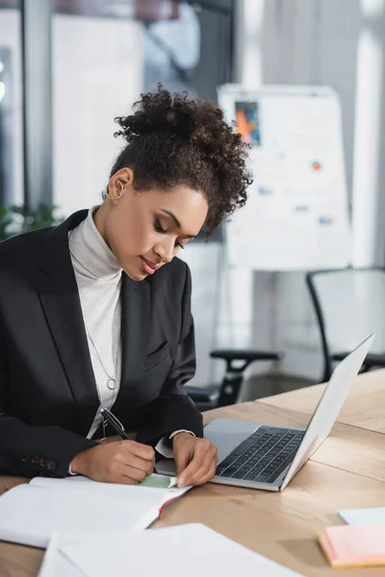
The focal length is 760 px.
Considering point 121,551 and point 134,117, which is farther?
point 134,117

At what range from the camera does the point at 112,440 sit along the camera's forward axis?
5.03ft

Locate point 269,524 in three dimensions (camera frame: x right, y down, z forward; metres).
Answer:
(0.11, 0.35, 1.14)

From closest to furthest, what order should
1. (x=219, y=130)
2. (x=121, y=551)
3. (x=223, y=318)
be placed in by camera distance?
1. (x=121, y=551)
2. (x=219, y=130)
3. (x=223, y=318)

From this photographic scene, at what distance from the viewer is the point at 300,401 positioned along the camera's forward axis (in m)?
1.89

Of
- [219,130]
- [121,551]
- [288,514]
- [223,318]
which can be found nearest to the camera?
[121,551]

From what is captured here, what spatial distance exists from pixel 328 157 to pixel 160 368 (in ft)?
9.53

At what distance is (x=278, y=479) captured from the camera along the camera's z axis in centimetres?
132

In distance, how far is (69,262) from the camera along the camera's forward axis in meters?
1.56

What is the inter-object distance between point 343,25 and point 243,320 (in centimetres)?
192

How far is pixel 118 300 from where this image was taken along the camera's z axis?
1662mm

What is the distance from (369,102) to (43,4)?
6.50 ft

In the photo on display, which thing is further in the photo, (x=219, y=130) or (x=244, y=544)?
(x=219, y=130)

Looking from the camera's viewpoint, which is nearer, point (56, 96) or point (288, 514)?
point (288, 514)

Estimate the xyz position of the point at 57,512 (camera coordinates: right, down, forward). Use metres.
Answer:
(-0.20, 0.33, 1.13)

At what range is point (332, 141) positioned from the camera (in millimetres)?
4297

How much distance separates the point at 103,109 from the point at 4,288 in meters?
2.96

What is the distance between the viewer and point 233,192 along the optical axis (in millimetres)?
1541

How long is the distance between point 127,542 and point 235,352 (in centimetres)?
160

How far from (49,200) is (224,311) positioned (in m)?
1.37

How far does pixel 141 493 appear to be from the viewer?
120cm

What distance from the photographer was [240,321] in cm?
491

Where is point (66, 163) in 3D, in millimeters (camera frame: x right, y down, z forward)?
(-685, -680, 4160)
